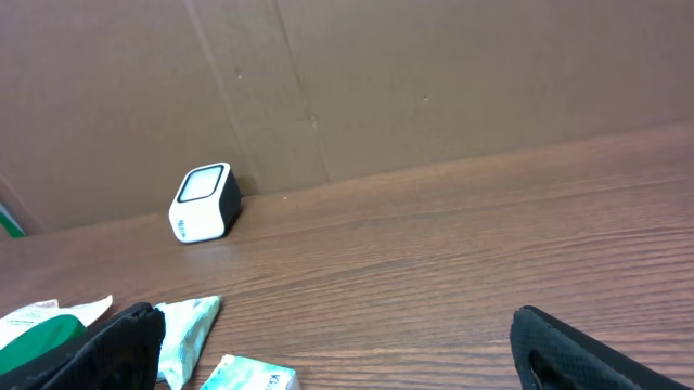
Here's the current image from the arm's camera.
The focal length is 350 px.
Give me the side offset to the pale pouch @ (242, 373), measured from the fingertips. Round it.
left by 8 cm
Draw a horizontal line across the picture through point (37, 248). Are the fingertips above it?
no
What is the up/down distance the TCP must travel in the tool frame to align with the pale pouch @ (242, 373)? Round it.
down by 18 cm
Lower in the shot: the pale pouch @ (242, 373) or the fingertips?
the pale pouch @ (242, 373)
